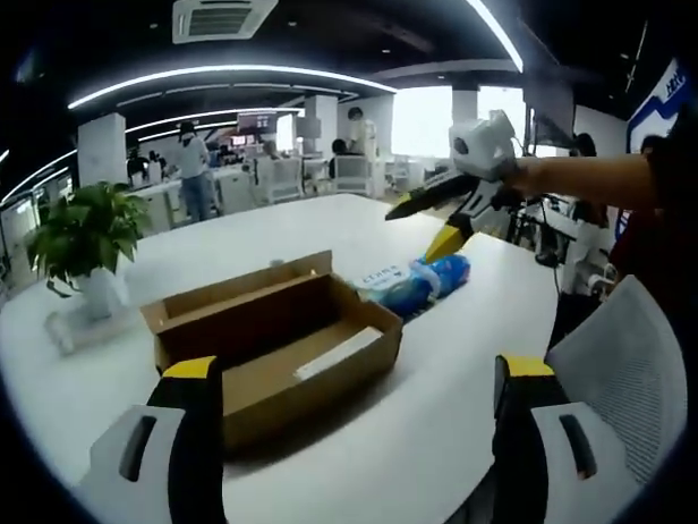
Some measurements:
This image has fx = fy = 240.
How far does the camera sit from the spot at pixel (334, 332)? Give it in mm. The range from the camera to the spot at pixel (334, 332) is 384 mm.
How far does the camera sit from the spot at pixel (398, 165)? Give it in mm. The range from the camera to the spot at pixel (398, 165) is 4608 mm.
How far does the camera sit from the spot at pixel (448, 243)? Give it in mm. The range from the camera to the spot at pixel (448, 243) is 234 mm.
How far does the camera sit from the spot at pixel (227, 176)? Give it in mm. The range from the camera to the spot at pixel (227, 176) is 2677 mm.
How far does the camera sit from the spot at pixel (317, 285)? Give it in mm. The range from the camera to the spot at pixel (317, 285) is 375 mm.
